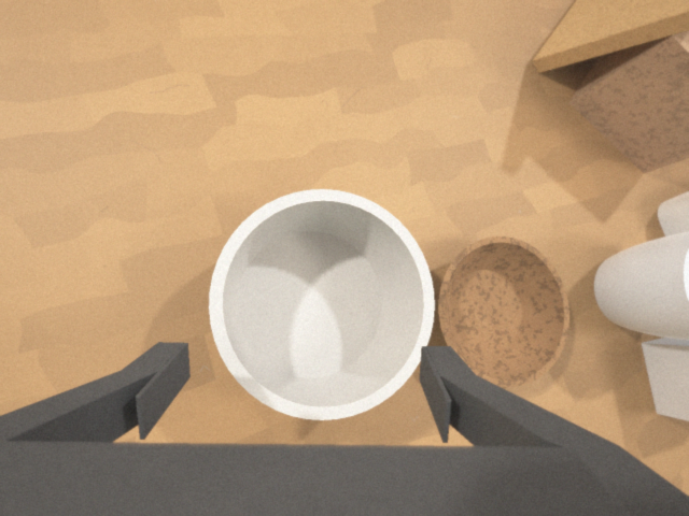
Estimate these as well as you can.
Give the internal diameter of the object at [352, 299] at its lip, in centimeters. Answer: 8.4
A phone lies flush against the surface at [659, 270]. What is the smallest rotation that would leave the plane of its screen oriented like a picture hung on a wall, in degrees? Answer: 1
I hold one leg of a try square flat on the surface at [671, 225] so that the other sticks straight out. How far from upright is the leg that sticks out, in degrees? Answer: 90
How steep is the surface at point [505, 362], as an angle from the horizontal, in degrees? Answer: 51
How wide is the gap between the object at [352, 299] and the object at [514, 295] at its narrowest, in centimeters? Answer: 1.7
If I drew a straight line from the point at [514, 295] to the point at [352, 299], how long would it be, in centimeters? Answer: 9.9
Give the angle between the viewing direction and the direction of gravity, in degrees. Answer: 16
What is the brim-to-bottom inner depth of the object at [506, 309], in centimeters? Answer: 1.8
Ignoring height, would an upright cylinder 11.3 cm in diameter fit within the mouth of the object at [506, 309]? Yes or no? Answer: No
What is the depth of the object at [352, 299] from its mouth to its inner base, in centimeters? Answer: 4.1
